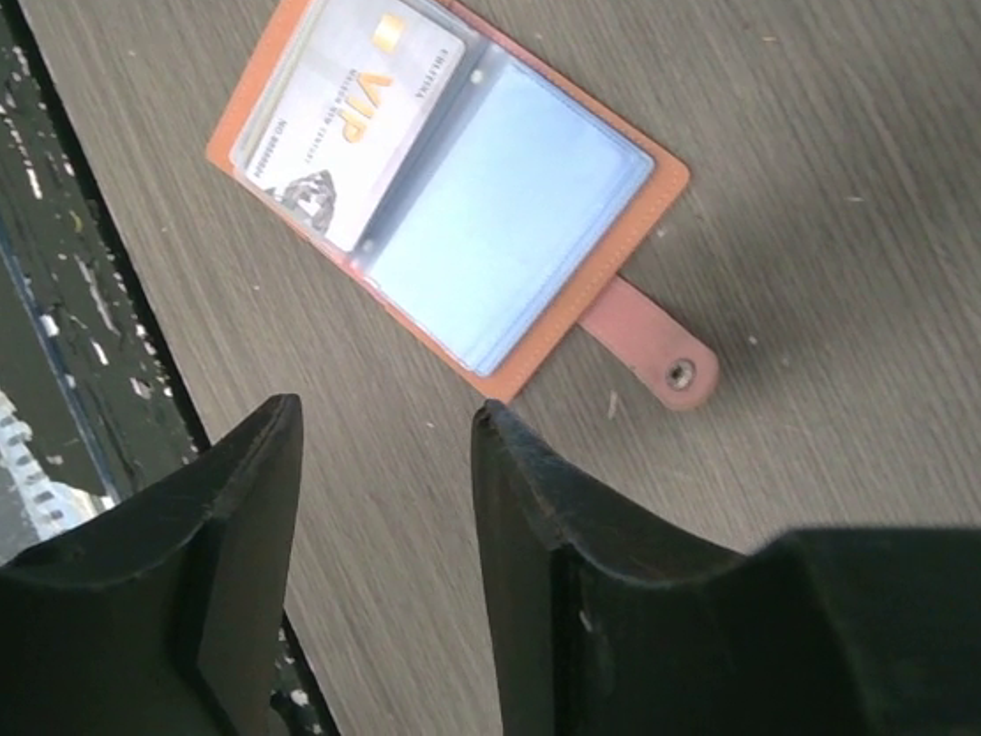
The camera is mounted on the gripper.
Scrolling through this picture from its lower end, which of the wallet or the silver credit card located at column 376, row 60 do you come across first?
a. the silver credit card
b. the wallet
b
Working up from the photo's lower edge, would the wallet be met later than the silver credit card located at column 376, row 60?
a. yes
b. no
b
